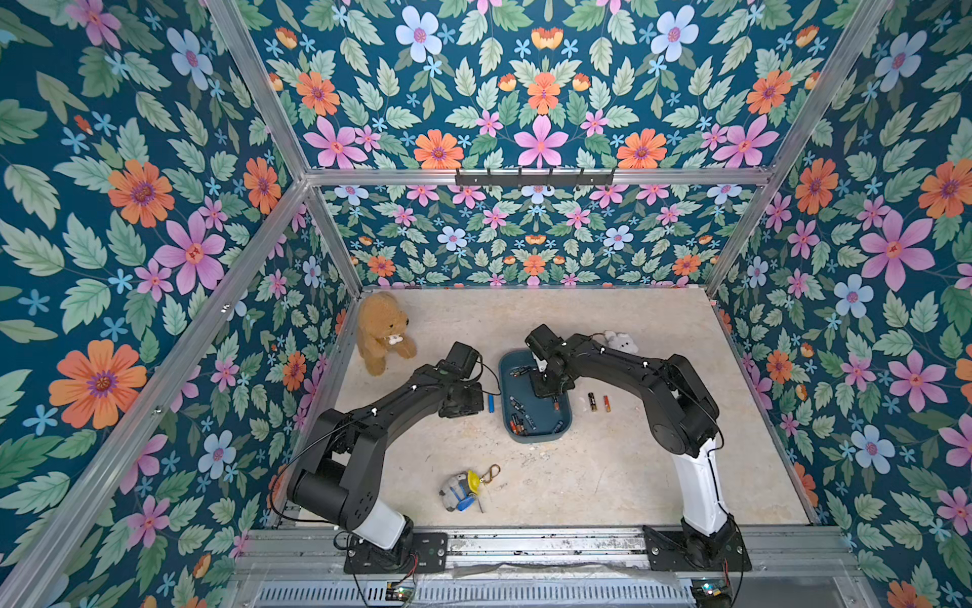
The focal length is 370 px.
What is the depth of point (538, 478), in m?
0.855
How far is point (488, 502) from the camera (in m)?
0.820
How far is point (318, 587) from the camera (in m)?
0.721
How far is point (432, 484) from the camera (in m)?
0.847
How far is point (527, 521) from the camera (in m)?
0.798
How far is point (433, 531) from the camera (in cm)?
77.5
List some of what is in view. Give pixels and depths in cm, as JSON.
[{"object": "keychain toy with yellow cap", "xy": [458, 491], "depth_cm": 78.6}, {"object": "brown teddy bear", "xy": [382, 324], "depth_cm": 91.1}]
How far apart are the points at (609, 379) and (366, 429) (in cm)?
39.9
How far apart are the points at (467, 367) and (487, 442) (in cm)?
25.1
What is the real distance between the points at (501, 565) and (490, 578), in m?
0.030
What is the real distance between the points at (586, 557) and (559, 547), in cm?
5.8
